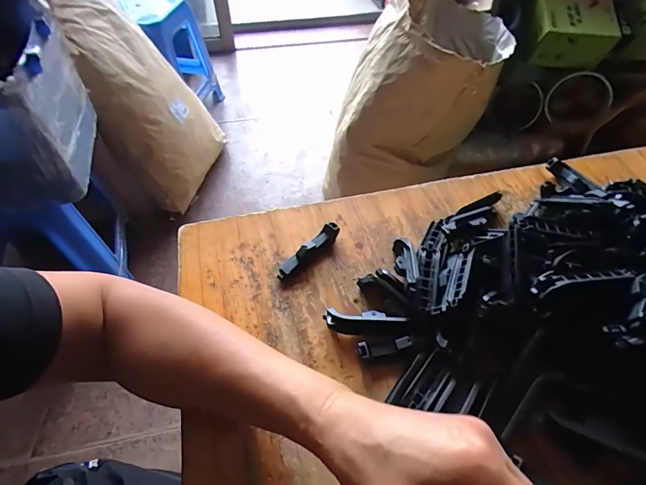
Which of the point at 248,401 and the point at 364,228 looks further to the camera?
the point at 364,228

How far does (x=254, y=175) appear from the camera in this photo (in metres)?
1.456

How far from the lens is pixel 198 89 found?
1583mm

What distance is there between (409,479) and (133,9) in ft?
4.555

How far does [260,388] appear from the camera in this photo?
22.6cm

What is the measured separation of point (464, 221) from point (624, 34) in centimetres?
113.5

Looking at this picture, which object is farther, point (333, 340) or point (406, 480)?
point (333, 340)

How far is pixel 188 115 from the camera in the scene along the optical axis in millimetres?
1223

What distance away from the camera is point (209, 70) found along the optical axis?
1.497 metres

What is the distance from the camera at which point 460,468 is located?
0.551ft

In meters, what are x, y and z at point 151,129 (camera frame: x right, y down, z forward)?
(-0.478, -0.315, 1.081)

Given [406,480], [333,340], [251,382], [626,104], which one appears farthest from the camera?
[626,104]

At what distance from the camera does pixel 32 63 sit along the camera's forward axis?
2.040 feet

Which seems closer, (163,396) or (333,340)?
(163,396)

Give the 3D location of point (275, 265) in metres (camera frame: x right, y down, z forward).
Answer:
(-0.044, 0.022, 0.365)

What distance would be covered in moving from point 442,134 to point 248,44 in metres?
1.307

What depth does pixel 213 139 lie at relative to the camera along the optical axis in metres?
1.367

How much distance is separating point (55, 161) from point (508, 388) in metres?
0.784

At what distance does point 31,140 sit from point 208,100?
1.086 meters

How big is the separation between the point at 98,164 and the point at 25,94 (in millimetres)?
500

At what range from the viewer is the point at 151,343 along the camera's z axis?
0.850 feet

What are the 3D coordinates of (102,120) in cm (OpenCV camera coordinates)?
(-56.7, -31.2, 99.5)

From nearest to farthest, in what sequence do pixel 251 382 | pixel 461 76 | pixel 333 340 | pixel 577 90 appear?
pixel 251 382 → pixel 333 340 → pixel 461 76 → pixel 577 90
